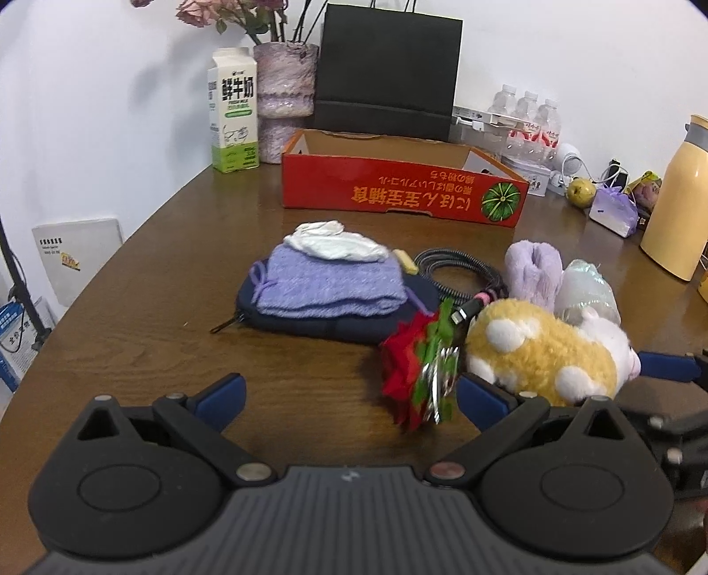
How far into the scene is the point at x=107, y=388, counting from the camera? Reply in plain English.
Along the camera's viewing axis, the point at x=107, y=388 is 0.167 m out.
How much more distant from the viewpoint is the point at x=468, y=71 than the point at x=378, y=439? Reply in plain English.
Relative to the camera, the point at x=468, y=71 is deeper than the point at x=378, y=439 by 0.415 m.
Okay, the point at x=397, y=279 versus the point at x=611, y=221: which one's closer to the camera? Reply in plain English.
Measured from the camera, the closer of the point at x=397, y=279 and the point at x=611, y=221 is the point at x=397, y=279.
